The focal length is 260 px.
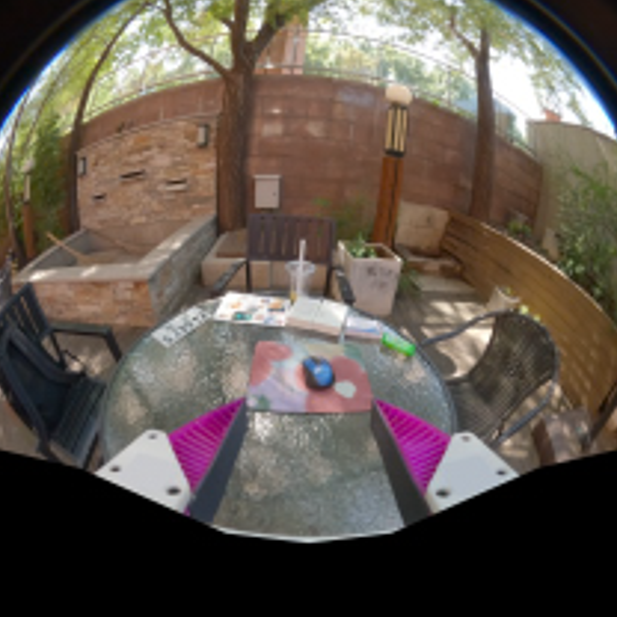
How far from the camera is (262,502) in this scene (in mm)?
303

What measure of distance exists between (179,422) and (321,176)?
3.397m

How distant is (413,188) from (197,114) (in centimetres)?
313.4

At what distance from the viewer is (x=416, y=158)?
301.1cm

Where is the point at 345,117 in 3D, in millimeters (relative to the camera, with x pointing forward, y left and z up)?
(2703, -488, 2521)

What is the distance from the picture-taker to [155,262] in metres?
1.685

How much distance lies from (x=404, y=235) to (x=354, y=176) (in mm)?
1100

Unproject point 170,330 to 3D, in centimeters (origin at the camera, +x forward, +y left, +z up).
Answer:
(62.5, 37.0, -6.0)

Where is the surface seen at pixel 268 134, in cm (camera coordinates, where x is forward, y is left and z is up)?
(278.5, 51.9, 224.6)

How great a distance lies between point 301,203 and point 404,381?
3.207 metres

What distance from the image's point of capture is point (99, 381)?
0.770 metres

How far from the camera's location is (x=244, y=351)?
0.598m

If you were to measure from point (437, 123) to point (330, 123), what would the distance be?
5.349 feet

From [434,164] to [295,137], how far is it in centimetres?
203.7

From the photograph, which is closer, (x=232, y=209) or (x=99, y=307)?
(x=99, y=307)

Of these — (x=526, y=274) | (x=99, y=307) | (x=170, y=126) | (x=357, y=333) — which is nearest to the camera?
(x=357, y=333)

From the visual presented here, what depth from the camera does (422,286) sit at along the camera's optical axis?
2782 millimetres

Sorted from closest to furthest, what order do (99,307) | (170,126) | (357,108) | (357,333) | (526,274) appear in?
(357,333) → (99,307) → (526,274) → (170,126) → (357,108)

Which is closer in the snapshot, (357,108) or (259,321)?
(259,321)

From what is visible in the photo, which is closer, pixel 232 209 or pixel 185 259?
pixel 185 259

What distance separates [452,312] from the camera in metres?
2.322

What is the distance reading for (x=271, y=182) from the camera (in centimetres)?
294.6

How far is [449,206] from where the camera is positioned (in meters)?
3.362
